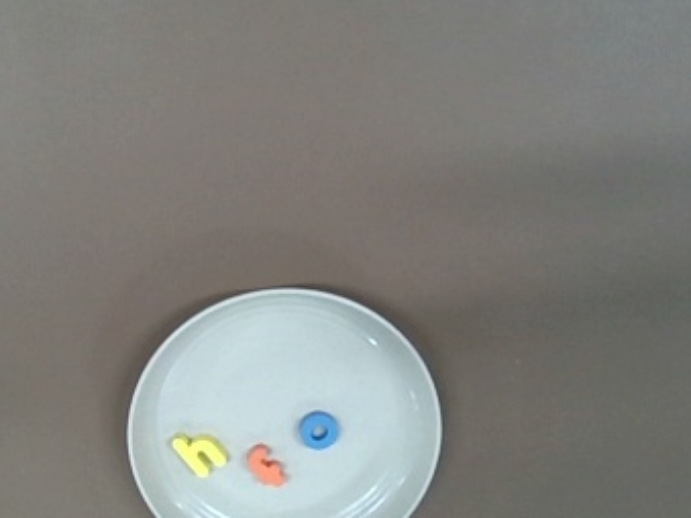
i need the depth for the surface at <367, 359> Answer: 50.9 centimetres.
Could you check if the surface at <113, 361> is closer to the camera than 29 centimetres? (Y/N) Answer: N.
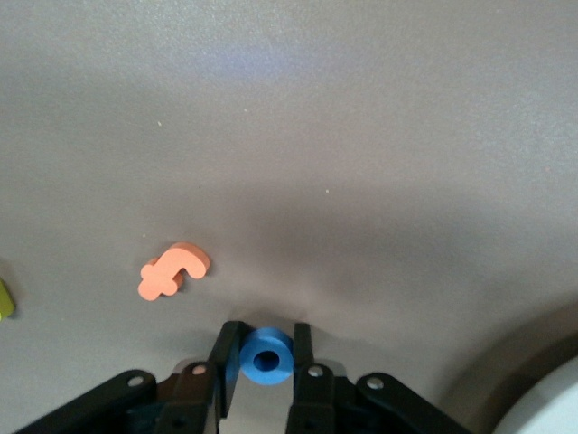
i need the depth for the surface at <208, 40> Answer: 12.7 centimetres.
Could you check if the surface at <400, 270> is closer to the camera than 9 centimetres? (Y/N) Answer: N.
